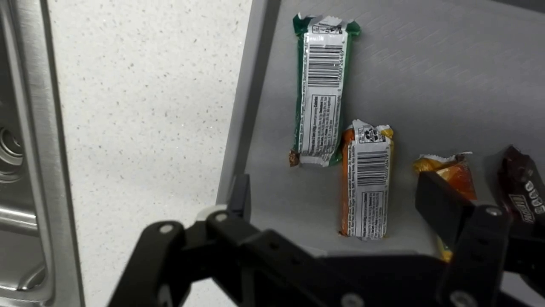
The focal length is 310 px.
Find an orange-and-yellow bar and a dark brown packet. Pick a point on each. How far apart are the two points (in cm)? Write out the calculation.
Orange-and-yellow bar: pixel (369, 183), depth ≈ 27.2 cm
Dark brown packet: pixel (522, 183), depth ≈ 25.7 cm
Difference in the image plane ≈ 12.2 cm
Depth difference = 27.2 − 25.7 = 1.5 cm
Distance = √(difference in the image plane² + depth difference²) = √(12.2² + 1.5²) = 12.3 cm
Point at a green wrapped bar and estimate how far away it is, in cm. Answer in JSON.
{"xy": [322, 98], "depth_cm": 26.3}
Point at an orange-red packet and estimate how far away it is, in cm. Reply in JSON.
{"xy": [462, 179], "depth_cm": 26.4}
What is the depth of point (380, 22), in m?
0.248
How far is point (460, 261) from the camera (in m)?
0.081
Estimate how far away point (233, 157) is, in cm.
28.9
